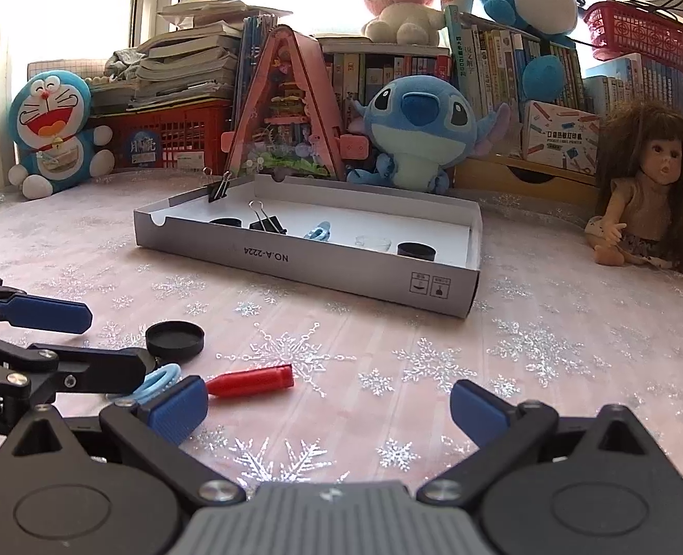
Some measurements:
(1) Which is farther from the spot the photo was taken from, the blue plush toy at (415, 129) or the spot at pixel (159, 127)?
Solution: The spot at pixel (159, 127).
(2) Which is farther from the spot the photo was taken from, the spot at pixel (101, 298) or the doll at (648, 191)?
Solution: The doll at (648, 191).
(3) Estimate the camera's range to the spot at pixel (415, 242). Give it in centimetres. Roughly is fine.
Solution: ~38 centimetres.
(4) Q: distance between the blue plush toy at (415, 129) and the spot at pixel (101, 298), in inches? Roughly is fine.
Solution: ~15 inches.
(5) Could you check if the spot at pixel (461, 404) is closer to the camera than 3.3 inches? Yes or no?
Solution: No.
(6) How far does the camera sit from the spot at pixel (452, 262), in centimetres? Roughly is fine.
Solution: ~34 centimetres.
